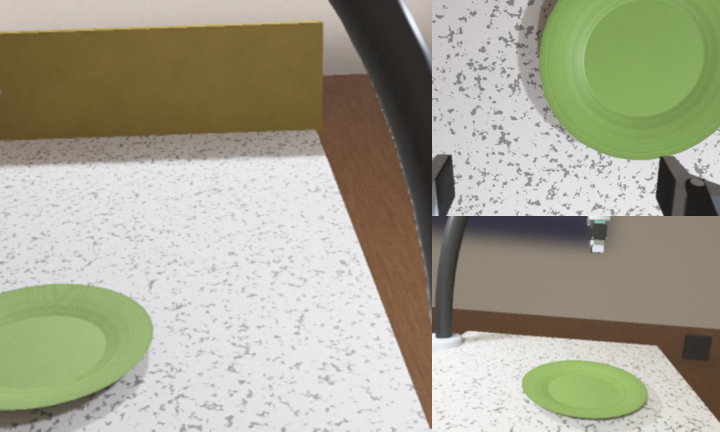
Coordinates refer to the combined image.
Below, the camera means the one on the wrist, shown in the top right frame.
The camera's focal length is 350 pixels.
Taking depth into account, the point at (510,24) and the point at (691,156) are 10.9 inches apart.
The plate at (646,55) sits 15.8 inches from the camera.
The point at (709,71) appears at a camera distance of 16.1 inches.
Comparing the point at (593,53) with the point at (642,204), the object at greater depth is the point at (642,204).
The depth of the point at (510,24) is 15.1 inches.
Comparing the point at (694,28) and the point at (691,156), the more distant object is the point at (691,156).
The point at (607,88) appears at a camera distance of 16.3 inches.
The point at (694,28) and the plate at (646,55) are 2.3 inches apart.
